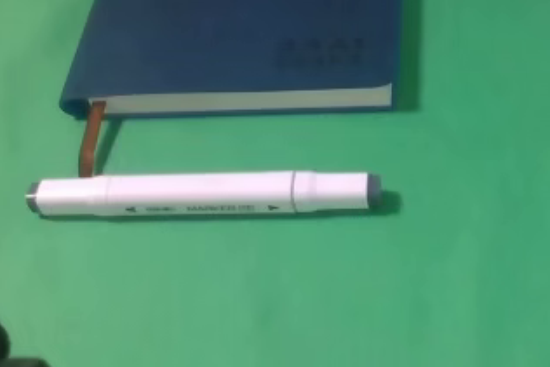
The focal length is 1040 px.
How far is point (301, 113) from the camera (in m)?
0.496
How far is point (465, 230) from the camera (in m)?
0.443
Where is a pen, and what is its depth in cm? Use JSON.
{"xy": [202, 192], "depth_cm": 44.5}
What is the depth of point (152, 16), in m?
0.527
